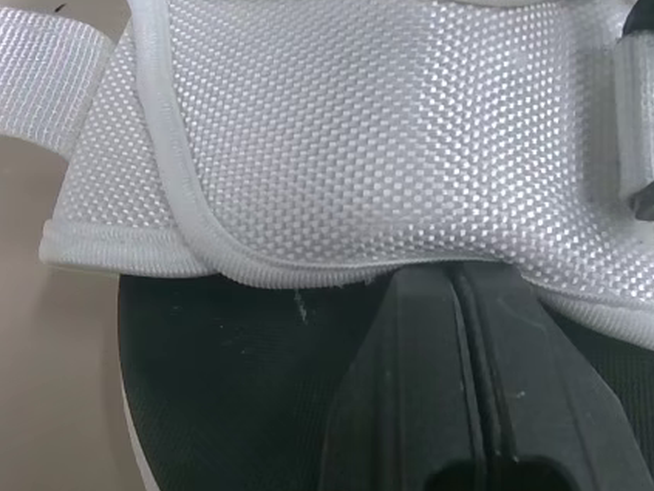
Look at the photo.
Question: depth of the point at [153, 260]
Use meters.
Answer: The estimated depth of the point at [153, 260] from the camera is 0.105 m.

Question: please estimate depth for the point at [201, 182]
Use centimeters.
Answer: The distance between the lens and the point at [201, 182] is 10.4 cm.

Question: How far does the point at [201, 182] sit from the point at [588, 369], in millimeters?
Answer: The 3D distance between the point at [588, 369] and the point at [201, 182] comes to 68 mm.

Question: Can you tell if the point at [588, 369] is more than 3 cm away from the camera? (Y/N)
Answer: Y

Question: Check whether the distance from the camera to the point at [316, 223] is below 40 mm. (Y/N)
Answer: N

